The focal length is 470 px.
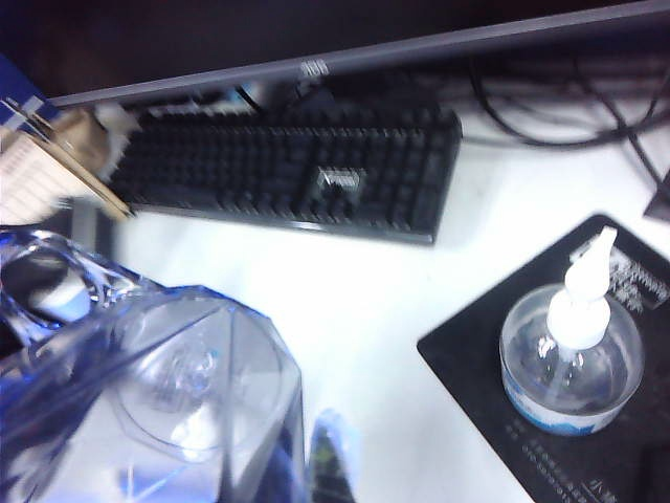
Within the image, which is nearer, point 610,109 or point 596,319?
point 596,319

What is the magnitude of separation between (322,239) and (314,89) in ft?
0.663

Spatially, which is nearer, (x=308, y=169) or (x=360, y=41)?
(x=360, y=41)

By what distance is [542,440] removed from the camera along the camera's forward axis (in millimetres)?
352

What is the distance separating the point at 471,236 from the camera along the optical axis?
1.500 ft

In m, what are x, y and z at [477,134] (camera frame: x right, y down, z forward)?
(0.149, -0.125, 0.520)

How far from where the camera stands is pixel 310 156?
20.06 inches

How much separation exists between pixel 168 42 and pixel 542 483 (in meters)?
0.474

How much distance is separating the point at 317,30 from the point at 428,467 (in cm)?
36.3

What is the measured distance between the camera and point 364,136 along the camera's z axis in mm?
497

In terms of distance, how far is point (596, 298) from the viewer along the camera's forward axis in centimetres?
24.7

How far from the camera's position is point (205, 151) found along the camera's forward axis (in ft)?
1.875

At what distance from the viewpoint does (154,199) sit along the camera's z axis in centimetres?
57.5

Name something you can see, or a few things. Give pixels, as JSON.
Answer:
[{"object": "transparent plastic cup", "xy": [179, 389]}]

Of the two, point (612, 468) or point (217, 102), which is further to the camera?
point (217, 102)

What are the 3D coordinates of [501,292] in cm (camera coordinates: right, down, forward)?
(14.1, 3.8, 41.9)

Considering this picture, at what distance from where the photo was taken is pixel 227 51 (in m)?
0.435

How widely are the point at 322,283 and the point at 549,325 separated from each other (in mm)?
239
